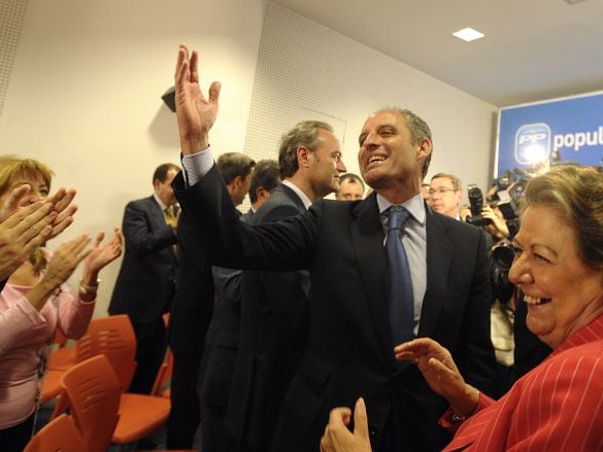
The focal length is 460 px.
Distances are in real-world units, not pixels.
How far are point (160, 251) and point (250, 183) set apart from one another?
4.47 ft

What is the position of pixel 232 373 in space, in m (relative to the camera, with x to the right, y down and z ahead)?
(-0.32, 0.68, 2.13)

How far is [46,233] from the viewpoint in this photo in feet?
4.51

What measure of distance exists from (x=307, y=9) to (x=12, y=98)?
3001 mm

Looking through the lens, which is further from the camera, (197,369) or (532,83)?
(532,83)

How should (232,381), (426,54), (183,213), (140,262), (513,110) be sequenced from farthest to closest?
(513,110)
(426,54)
(140,262)
(232,381)
(183,213)

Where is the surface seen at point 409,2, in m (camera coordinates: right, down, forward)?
(1.09, -2.25, 4.63)

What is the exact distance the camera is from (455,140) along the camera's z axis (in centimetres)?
683

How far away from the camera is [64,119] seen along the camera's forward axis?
13.3ft

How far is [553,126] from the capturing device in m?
6.39

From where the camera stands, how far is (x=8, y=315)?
1.64 metres

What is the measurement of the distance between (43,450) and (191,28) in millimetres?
4096

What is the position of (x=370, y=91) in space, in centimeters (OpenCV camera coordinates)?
(87, -171, 584)

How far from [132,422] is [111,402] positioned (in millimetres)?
616

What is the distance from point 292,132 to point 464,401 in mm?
1614

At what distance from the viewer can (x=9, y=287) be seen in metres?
1.87

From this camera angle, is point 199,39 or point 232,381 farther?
point 199,39

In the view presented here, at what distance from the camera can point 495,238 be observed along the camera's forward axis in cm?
322

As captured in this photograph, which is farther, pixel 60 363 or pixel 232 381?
pixel 60 363

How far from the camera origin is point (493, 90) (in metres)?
6.79

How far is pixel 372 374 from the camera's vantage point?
4.69ft

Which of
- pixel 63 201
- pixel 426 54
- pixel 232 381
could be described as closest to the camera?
pixel 63 201

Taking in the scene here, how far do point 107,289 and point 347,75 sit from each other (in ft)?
11.9
